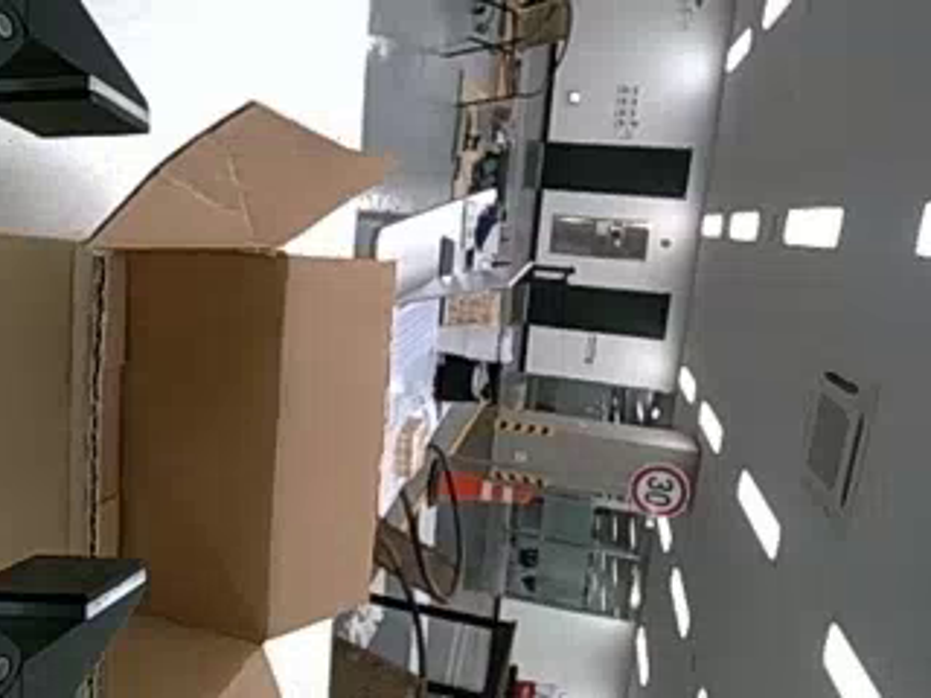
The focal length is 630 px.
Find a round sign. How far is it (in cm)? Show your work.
Location: (658, 484)
Edges: (632, 490), (690, 490)
Size in pixels = 690 - 632 = 58 px
Physical size ≈ 44.2 cm
Depth = focal length · physical size / size in pixels = 630 · 44.2 / 58 = 480.1 cm
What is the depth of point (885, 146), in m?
3.88
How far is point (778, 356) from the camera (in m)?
5.47
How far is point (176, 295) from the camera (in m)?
0.35
